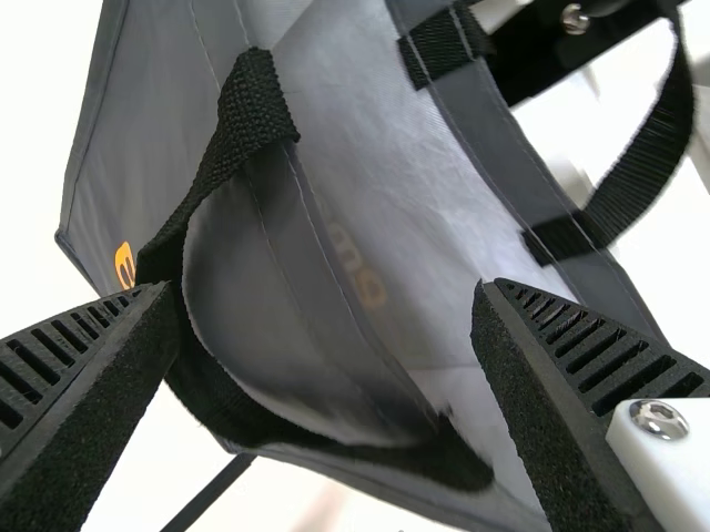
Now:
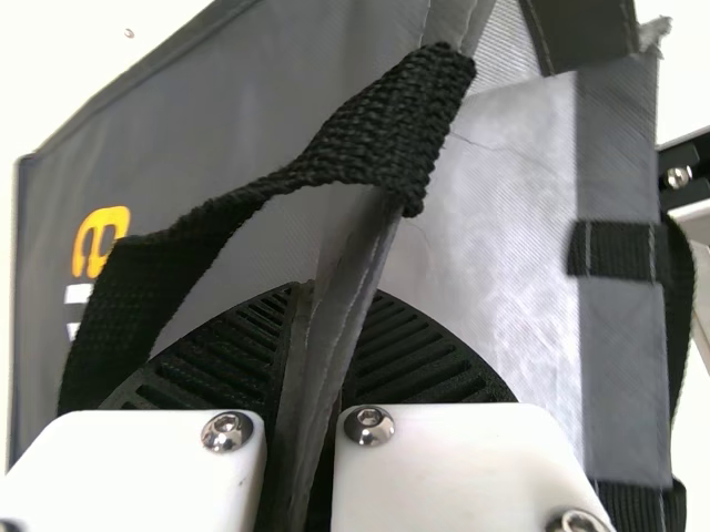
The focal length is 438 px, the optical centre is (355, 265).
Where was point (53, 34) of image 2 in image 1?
out of view
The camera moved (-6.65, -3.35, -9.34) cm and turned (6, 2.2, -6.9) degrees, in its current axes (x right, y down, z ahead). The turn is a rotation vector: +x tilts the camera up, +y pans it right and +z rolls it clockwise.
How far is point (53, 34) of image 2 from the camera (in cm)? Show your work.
Match in image 1: out of view, so can't triangulate
Depth by eye ~ 50.8 cm
